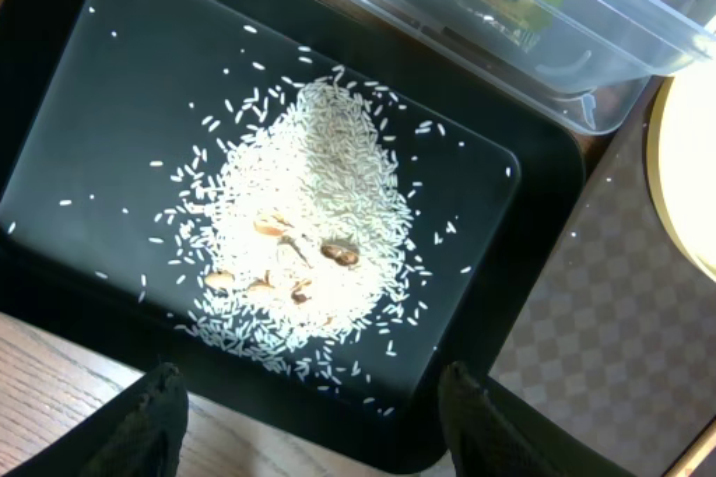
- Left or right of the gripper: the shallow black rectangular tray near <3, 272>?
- Left
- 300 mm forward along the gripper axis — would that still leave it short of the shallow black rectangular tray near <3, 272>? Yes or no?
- No
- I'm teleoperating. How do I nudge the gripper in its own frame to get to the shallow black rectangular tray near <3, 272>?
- Left by 157 mm, down by 50 mm and forward by 126 mm
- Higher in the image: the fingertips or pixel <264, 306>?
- Pixel <264, 306>
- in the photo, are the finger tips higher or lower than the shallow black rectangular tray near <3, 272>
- Lower
